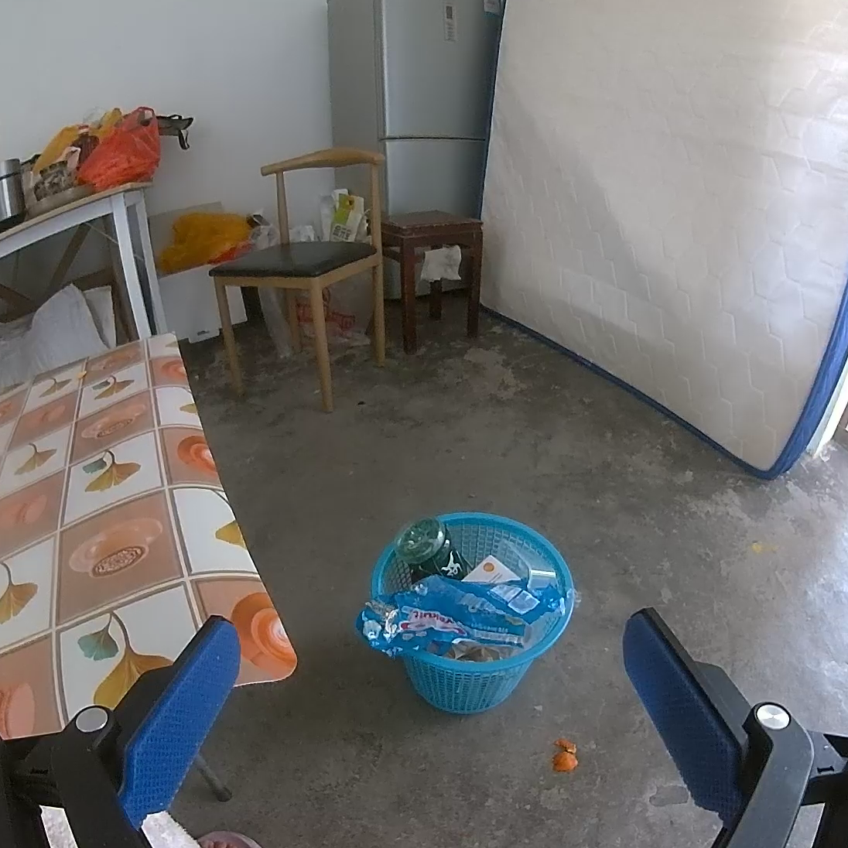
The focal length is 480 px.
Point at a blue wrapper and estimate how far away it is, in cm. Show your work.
Pixel: (443, 617)
Opposite edges: (360, 614), (553, 621)
Span in the image = √((553 - 360)² + (621 - 614)²) = 193 px
True span ≈ 22.0 cm
Distance from the camera = focal length × true span / span in the image = 480 × 22.0 / 193 = 54.7 cm
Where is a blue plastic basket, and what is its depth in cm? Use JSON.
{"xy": [456, 687], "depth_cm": 55.2}
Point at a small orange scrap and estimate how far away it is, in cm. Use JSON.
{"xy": [564, 760], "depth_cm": 56.6}
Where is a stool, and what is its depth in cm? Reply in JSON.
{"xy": [426, 230], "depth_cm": 130.9}
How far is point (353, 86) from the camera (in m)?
1.487
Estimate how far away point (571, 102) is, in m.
1.123
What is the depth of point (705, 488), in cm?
101.9
